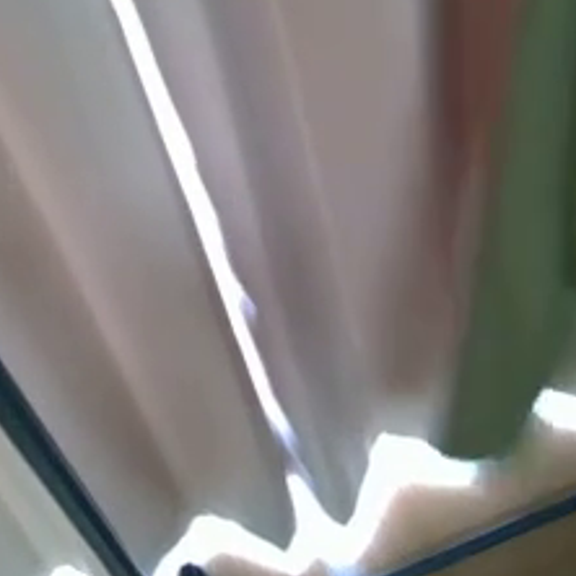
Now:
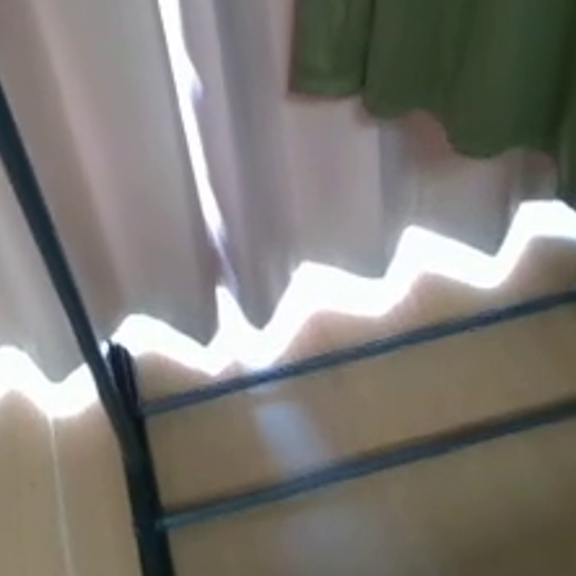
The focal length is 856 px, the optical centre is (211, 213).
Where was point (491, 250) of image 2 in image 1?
out of view
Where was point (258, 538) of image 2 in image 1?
out of view
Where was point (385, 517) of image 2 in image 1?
out of view
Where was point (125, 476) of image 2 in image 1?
out of view
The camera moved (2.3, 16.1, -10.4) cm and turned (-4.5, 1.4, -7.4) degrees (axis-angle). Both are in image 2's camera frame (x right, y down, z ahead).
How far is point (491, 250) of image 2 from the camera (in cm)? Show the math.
Same point in image 1: out of view, so can't triangulate
Estimated depth ~ 122.7 cm
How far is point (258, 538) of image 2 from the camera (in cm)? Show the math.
Same point in image 1: out of view, so can't triangulate
Estimated depth ~ 103.8 cm
